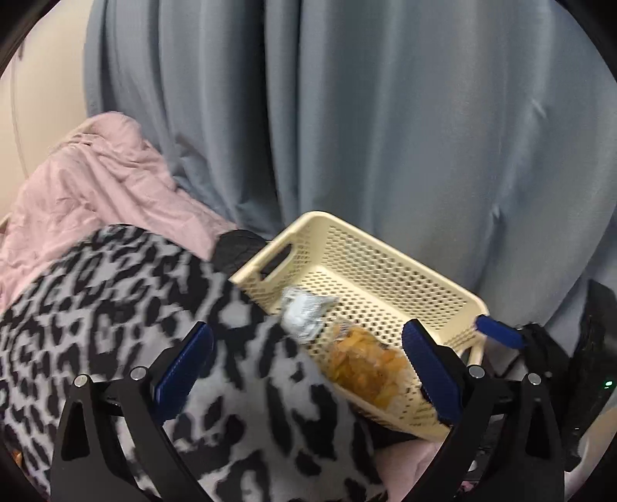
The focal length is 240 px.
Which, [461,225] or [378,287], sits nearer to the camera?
[461,225]

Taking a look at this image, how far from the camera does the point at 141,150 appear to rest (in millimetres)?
570

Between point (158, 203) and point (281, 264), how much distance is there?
404 millimetres

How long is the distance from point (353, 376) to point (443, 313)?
16.7 centimetres

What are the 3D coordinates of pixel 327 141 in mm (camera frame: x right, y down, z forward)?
(25, -148, 283)

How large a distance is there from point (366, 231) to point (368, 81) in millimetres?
262

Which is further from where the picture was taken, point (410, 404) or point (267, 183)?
point (267, 183)

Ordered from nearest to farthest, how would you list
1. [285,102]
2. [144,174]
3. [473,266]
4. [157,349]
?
[157,349] → [285,102] → [473,266] → [144,174]

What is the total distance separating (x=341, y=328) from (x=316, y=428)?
16.3cm

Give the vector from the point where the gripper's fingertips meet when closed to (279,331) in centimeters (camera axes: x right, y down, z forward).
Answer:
(-2.3, 2.6, 5.2)

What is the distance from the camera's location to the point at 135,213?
456 millimetres

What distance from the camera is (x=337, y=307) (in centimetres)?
35.4

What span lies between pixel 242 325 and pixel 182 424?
94 millimetres

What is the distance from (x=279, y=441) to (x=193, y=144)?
524 mm

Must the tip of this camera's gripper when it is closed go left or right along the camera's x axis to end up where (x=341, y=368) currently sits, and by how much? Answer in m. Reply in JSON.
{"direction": "right", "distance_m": 0.038}

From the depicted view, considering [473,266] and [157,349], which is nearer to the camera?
[157,349]

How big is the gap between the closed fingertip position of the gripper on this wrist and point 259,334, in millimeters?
66

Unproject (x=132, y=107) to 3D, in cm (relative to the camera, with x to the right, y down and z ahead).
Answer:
(-65.3, -54.5, 56.9)

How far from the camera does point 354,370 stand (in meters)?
0.237

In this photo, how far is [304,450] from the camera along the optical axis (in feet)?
0.385

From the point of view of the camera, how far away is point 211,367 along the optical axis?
14.9 centimetres

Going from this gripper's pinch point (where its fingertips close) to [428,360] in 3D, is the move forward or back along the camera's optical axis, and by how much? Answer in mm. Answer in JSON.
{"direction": "back", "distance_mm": 50}

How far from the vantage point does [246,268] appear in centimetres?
26.4

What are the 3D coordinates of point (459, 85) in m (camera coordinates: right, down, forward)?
(0.149, -0.165, 0.152)

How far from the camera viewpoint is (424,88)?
19.4 centimetres

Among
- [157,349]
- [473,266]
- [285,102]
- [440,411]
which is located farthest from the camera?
[473,266]

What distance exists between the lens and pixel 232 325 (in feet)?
0.582
